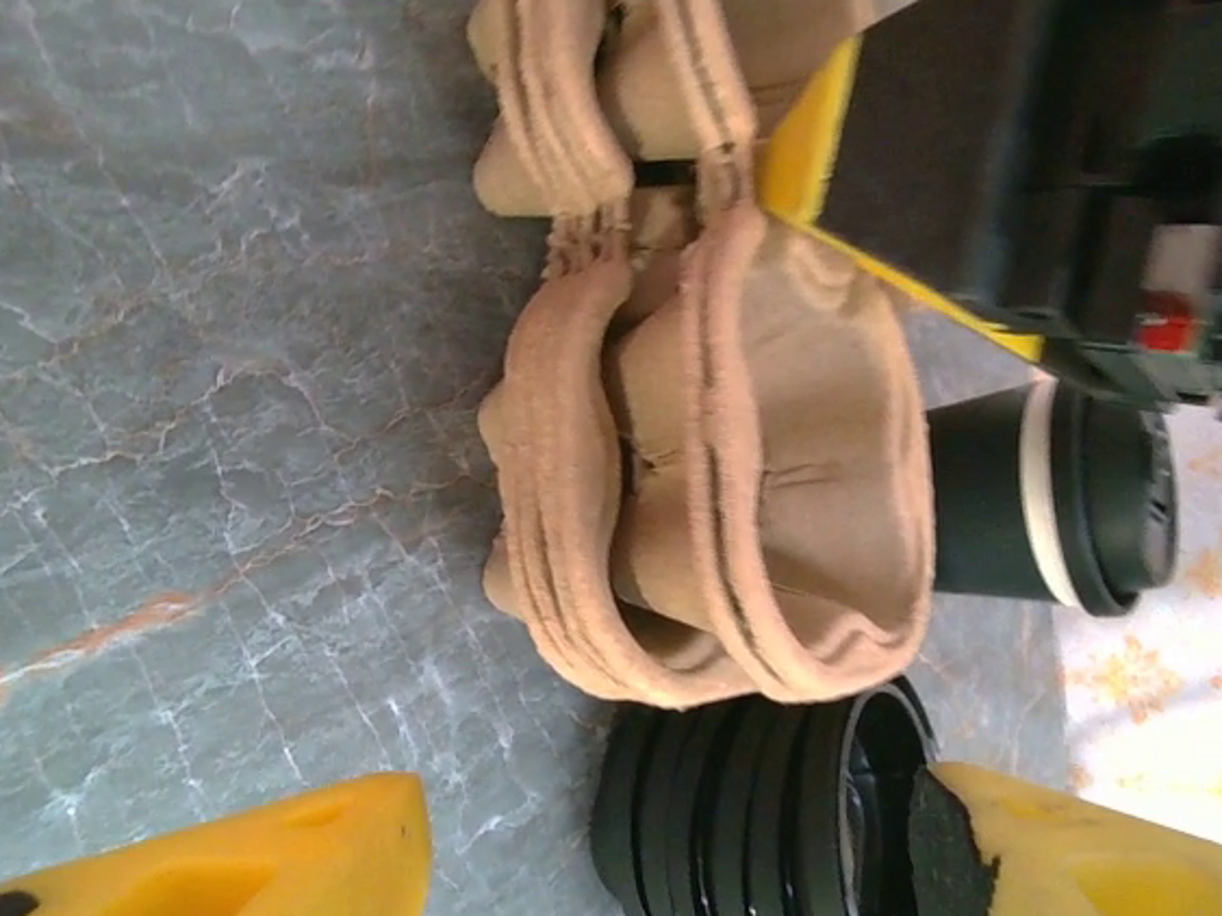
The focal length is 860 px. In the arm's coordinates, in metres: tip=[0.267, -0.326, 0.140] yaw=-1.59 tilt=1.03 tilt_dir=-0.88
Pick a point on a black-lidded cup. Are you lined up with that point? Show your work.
Black-lidded cup: at (1053, 480)
Going straight down, the gripper lands at: (198, 728)
Gap right in the image ~ 0.208 m
Gap up in the image ~ 0.062 m
Image right, in the arm's axes = (cos(yaw), sin(yaw)) = (cos(-1.59), sin(-1.59)) = (-0.019, -1.000)
Image up, in the arm's axes = (-sin(yaw), cos(yaw)) = (1.000, -0.019)
Move = gap right * image right + gap up * image up = 0.208 * (-0.019, -1.000) + 0.062 * (1.000, -0.019) = (0.058, -0.209) m
Goal = tip + move = (0.267, -0.326) + (0.058, -0.209) = (0.325, -0.535) m
Distance to move = sqrt(0.058**2 + (-0.209)**2) = 0.217 m
Lined up (within 0.02 m)? 0.217 >= 0.02, so no
